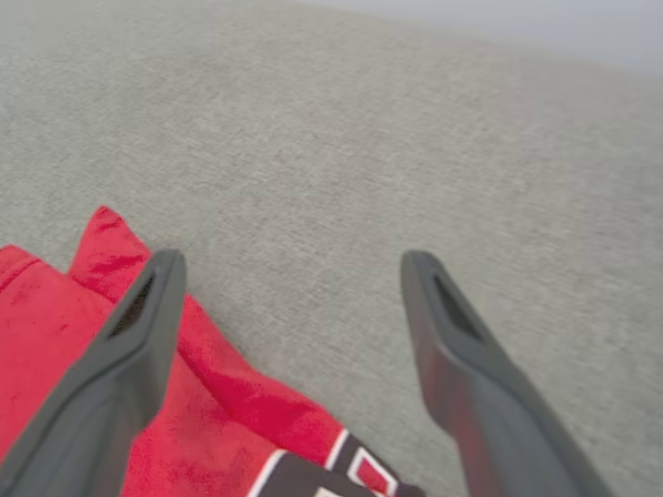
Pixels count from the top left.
<question>What's the depth to point (414, 448)?</question>
<answer>Its depth is about 19.9 cm.</answer>
<question>whether point (73, 113) is farther from the viewer than point (603, 427)</question>
<answer>Yes.</answer>
<question>distance camera point (611, 399)</question>
<answer>About 20.5 cm.</answer>
<question>In this image, which is closer: point (2, 359) or point (142, 87)?</question>
<answer>Point (2, 359) is closer to the camera.</answer>
<question>From where this photo was taken, how far away is point (322, 378)?</question>
<answer>It's roughly 21.8 cm from the lens.</answer>
